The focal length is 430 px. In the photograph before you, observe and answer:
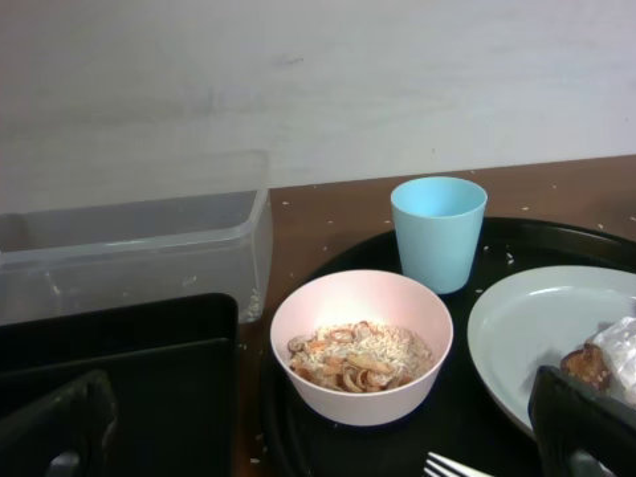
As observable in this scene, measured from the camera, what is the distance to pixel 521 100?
56.9 centimetres

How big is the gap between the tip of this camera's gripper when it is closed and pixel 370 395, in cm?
15.1

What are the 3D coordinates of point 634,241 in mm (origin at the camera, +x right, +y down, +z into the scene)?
(286, 3, 380)

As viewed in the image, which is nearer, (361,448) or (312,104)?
(361,448)

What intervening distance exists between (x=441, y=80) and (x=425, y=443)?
0.457 m

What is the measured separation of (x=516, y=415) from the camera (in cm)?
24.4

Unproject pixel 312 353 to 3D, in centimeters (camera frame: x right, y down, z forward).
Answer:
(-0.4, 7.8, 29.5)

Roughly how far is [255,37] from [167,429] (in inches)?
17.75

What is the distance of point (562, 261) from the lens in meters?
0.395

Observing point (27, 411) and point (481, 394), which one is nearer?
point (27, 411)

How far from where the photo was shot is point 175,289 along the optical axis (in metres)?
0.345

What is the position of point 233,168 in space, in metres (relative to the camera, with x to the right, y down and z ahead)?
(-0.092, -0.076, 0.471)

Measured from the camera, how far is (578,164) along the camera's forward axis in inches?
23.31

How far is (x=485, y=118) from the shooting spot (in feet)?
1.908

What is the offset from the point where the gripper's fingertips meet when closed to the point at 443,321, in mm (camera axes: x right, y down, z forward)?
(83, 21, 191)

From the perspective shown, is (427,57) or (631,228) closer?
(631,228)

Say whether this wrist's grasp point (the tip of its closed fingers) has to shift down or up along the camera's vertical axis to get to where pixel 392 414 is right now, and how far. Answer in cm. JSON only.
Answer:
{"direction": "down", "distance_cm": 6.9}

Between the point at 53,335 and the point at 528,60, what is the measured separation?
604 millimetres

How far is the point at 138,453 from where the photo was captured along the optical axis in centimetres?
27.4

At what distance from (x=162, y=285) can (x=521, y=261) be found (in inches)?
12.64

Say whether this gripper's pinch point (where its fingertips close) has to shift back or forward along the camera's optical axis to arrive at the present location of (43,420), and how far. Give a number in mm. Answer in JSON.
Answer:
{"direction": "back", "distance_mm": 23}

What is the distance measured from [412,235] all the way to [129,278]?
224 mm

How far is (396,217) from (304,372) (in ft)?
0.474

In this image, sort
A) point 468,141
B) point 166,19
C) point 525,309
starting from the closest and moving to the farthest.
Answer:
point 525,309 → point 166,19 → point 468,141

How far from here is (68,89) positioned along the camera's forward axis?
565 millimetres

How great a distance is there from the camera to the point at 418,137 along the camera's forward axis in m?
0.596

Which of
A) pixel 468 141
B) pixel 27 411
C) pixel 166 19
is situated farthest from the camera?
pixel 468 141
